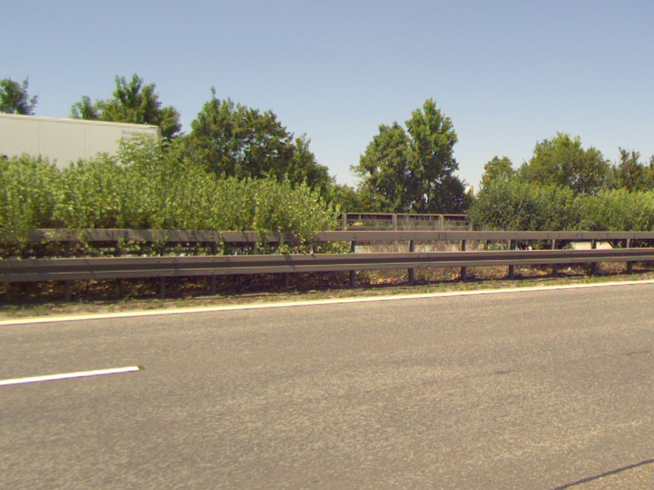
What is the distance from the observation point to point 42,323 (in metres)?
8.59

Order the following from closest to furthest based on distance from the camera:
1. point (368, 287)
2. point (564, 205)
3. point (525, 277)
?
point (368, 287) < point (525, 277) < point (564, 205)

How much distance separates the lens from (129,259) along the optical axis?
10.9 m

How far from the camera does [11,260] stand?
10.5 meters

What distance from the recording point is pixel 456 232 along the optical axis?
13.9m

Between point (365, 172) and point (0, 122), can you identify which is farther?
point (365, 172)

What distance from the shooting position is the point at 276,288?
11.6 m

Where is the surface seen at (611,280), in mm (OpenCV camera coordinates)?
(6009, 741, 13091)

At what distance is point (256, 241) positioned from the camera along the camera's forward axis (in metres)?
11.9

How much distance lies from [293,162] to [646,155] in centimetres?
2885

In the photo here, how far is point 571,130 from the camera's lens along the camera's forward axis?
148 feet

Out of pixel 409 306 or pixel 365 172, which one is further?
pixel 365 172

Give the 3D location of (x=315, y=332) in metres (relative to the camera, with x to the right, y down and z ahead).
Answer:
(-0.10, 1.00, 7.95)

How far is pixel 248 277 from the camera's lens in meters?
12.2

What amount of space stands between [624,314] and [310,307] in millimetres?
4524

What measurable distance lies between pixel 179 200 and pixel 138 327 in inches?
147

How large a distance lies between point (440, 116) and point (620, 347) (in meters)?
33.5

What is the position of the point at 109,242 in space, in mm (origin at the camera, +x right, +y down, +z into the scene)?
(-3499, -51, 11507)

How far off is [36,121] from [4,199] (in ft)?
38.3

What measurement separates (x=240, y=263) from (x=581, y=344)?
6.33 metres

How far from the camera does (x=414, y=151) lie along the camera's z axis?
127 ft

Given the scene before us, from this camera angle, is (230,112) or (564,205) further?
(230,112)

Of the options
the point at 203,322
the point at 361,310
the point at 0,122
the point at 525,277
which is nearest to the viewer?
the point at 203,322
